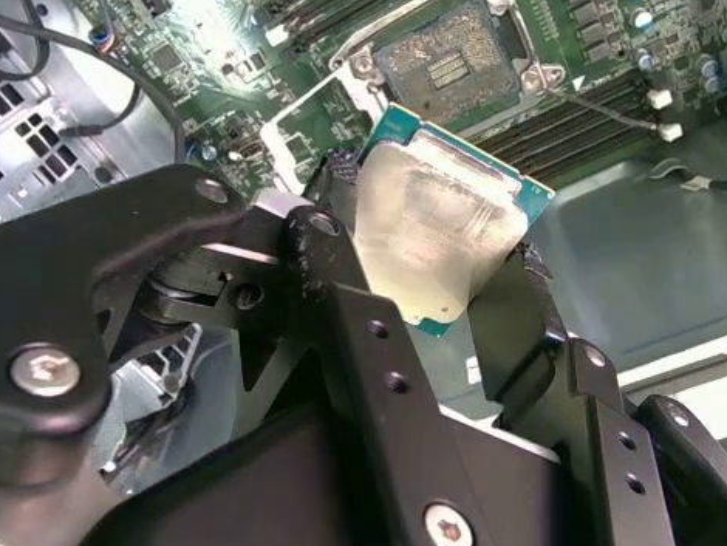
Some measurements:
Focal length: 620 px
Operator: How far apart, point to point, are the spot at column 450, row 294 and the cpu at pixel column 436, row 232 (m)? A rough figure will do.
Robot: 0.02
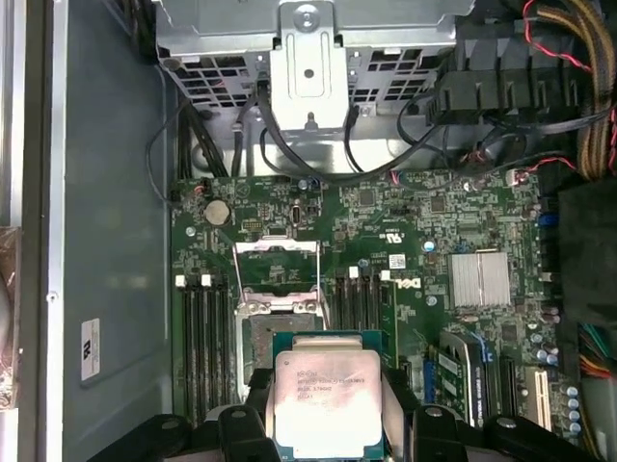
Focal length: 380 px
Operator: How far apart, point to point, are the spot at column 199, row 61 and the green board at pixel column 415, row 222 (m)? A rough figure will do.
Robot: 0.20
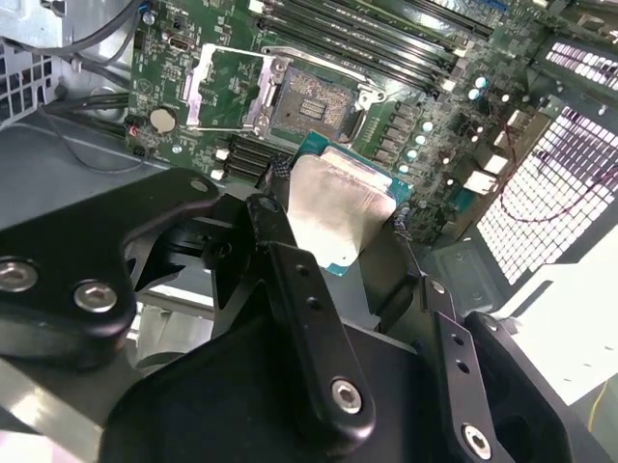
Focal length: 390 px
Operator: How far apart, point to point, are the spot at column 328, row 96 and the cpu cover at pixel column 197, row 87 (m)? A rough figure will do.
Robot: 0.10
